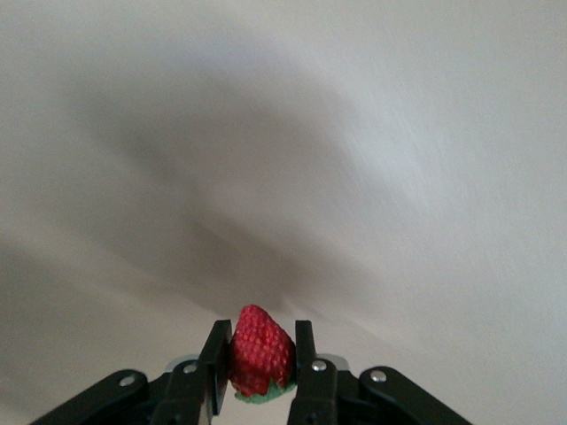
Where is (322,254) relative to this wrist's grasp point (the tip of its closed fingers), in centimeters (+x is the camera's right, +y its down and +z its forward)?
(3.0, -3.8, 1.6)

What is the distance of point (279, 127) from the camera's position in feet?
0.537

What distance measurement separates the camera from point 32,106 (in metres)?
0.166

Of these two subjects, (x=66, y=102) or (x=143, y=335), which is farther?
(x=143, y=335)

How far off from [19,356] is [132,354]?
7.0cm

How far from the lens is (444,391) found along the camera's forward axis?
0.649ft

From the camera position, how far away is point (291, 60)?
0.156m

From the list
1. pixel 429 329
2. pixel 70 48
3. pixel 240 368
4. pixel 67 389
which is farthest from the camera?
pixel 67 389

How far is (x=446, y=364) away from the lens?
0.193 meters

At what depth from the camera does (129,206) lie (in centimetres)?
17.7

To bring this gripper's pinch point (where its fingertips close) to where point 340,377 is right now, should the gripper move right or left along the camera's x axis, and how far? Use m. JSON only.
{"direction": "right", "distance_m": 0.030}

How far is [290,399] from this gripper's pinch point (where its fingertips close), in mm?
66

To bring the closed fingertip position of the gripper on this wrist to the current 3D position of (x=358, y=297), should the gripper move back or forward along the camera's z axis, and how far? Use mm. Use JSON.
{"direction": "forward", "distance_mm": 21}

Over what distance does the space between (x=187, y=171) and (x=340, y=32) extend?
97 millimetres

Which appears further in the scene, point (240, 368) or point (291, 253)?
point (291, 253)

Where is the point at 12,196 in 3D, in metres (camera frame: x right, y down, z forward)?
(-0.143, -0.009, 0.178)

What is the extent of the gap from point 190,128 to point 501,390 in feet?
0.737

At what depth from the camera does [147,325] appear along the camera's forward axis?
0.641 ft

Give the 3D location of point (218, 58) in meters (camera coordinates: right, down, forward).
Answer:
(-0.031, -0.071, 0.157)

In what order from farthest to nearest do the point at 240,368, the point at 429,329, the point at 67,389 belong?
the point at 67,389, the point at 429,329, the point at 240,368

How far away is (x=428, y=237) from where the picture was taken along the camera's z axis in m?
0.175

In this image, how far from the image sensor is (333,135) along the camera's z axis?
16.4cm

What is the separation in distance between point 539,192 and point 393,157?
74 mm

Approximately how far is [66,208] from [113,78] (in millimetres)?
72

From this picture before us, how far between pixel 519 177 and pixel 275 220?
12.1 centimetres

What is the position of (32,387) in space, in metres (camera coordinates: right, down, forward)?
(-0.157, 0.107, 0.210)

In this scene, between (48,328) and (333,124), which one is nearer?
(333,124)
